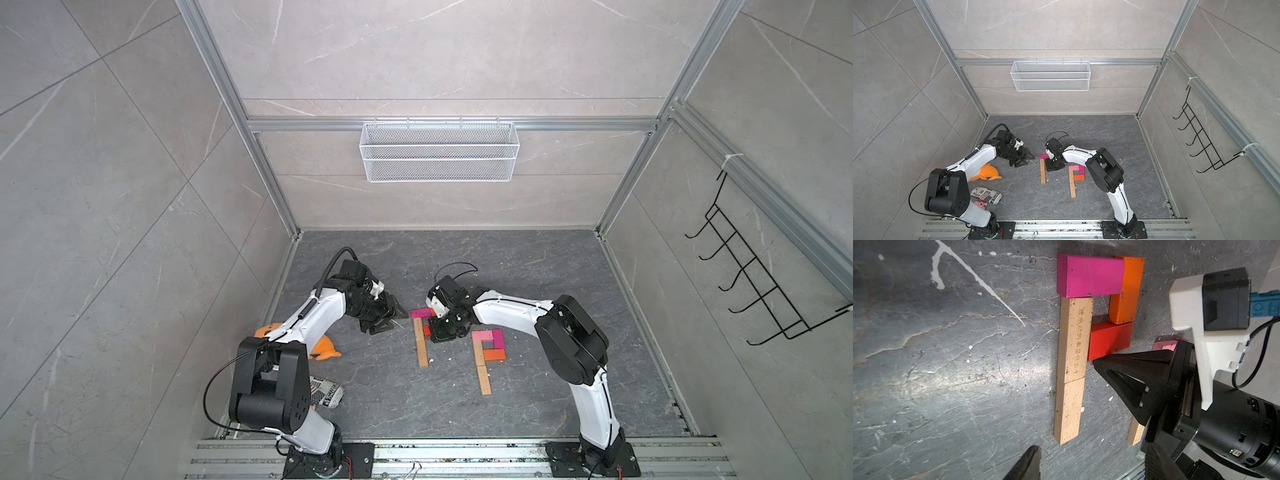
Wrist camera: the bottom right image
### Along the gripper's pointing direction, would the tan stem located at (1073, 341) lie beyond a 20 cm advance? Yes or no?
no

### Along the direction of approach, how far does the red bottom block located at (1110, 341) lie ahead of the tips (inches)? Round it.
That'd be 5 in.

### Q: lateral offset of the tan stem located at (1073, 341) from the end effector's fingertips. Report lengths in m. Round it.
0.02 m to the left, roughly.

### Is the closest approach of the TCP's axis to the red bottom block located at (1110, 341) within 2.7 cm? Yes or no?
yes

